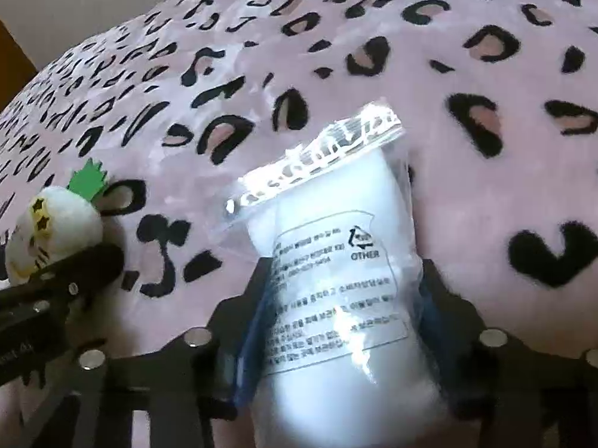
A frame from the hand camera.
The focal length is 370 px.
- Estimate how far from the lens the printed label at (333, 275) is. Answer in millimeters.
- It's about 98 mm away.
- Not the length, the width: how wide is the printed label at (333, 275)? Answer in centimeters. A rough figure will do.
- Somewhere near 3 cm.
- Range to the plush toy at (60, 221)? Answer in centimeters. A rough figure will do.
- Maybe 13 cm.
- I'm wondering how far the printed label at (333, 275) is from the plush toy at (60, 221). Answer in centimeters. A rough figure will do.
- They're about 13 cm apart.
